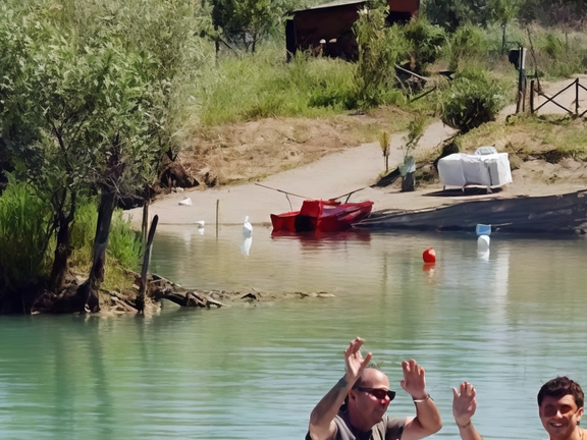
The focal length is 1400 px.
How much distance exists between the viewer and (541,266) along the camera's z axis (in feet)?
89.1

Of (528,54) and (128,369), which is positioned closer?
(128,369)

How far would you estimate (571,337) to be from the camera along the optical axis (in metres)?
19.0

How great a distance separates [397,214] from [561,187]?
14.5 feet

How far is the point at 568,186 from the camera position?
119ft

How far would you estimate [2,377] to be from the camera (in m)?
16.2

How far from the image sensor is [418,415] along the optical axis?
7.25m

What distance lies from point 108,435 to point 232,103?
112ft

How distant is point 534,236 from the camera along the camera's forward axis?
3279 cm

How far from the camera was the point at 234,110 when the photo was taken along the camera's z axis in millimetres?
46162

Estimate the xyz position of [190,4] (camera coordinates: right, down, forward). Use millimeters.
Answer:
(-2278, -4750, 31012)

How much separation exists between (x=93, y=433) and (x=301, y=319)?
712 centimetres

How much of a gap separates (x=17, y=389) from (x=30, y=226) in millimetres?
4819

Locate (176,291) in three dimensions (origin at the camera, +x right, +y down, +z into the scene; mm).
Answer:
(-1750, 1079, 21186)

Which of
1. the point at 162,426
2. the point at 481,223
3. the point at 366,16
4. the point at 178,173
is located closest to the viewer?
the point at 162,426

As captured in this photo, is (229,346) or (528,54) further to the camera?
(528,54)

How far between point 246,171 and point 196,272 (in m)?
16.2

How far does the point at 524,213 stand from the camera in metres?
34.3

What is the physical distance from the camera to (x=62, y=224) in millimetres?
19771

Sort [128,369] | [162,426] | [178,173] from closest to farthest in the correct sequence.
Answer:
[162,426]
[128,369]
[178,173]

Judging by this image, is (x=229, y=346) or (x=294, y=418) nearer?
(x=294, y=418)

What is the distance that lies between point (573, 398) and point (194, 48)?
1762 centimetres

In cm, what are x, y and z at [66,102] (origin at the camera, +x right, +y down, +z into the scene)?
(-306, -159, 1912)
